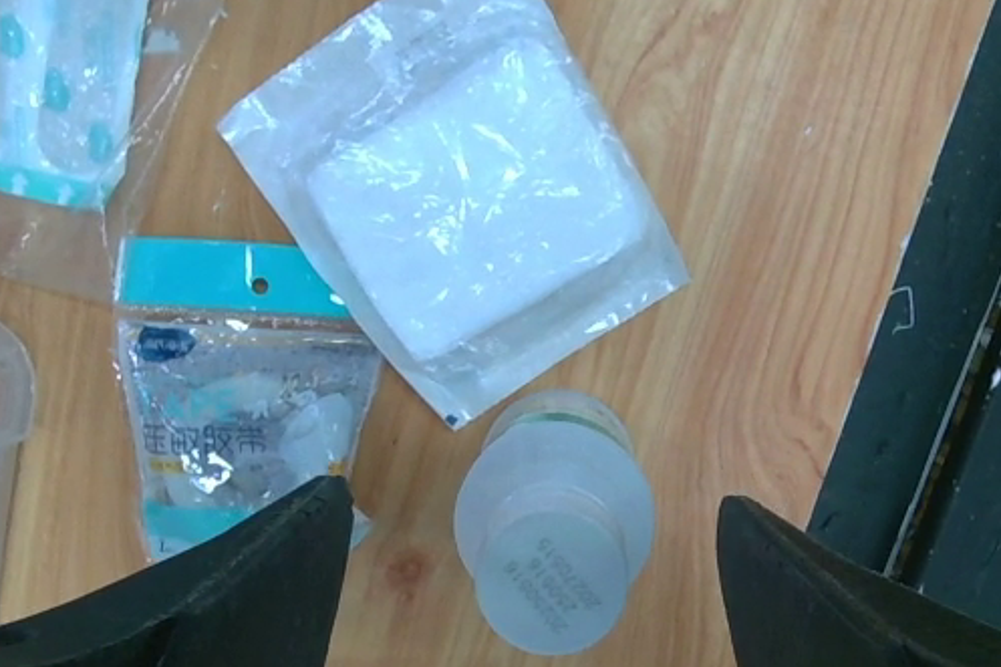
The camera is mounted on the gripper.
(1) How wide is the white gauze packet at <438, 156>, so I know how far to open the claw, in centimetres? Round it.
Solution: 9 centimetres
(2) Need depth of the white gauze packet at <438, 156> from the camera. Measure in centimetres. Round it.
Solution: 21 centimetres
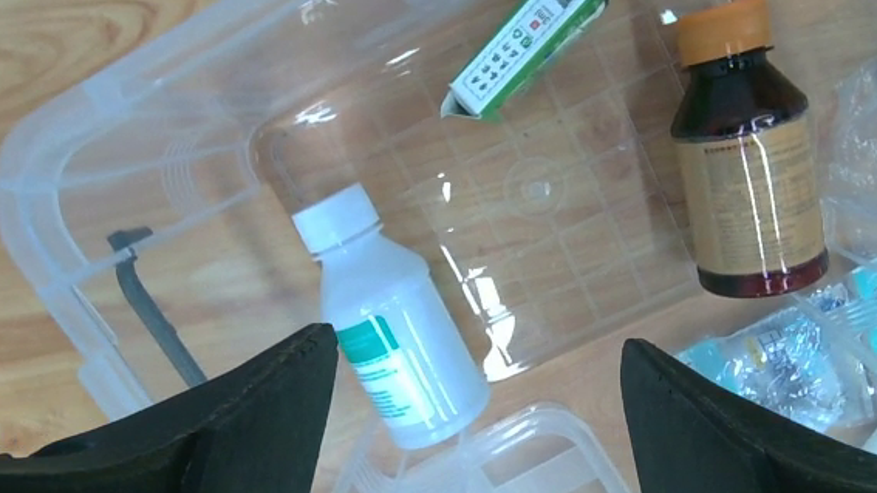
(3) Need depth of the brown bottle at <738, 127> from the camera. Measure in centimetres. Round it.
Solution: 20 centimetres
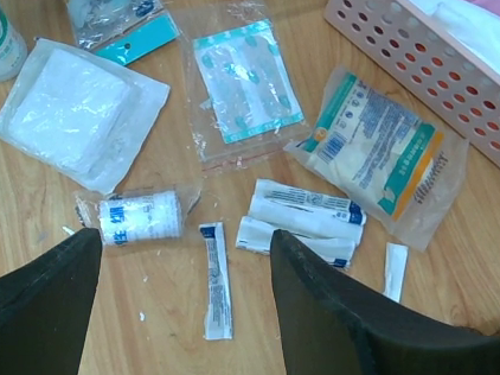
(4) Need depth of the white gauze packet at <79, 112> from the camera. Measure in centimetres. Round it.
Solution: 34 centimetres
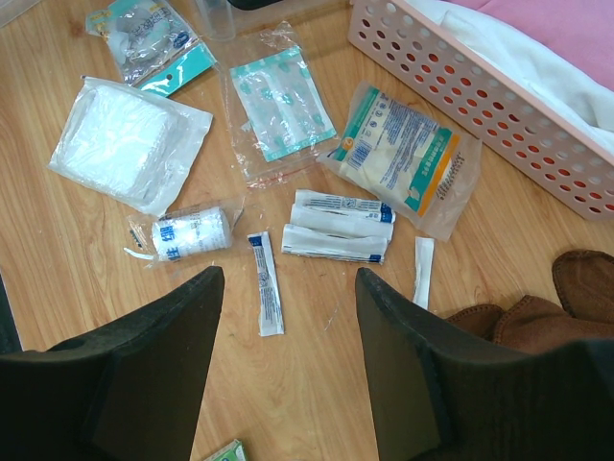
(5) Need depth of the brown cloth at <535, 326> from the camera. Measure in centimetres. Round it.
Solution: 28 centimetres
